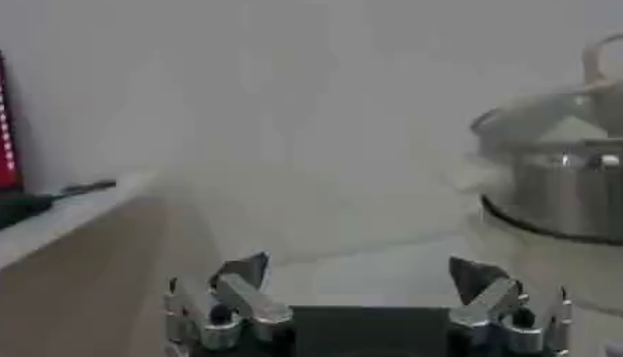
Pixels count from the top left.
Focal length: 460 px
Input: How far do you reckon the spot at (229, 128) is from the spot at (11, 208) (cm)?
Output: Estimated: 31.1 cm.
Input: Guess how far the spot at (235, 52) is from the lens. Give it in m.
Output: Roughly 0.712 m from the viewpoint.
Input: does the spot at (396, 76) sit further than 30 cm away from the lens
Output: yes
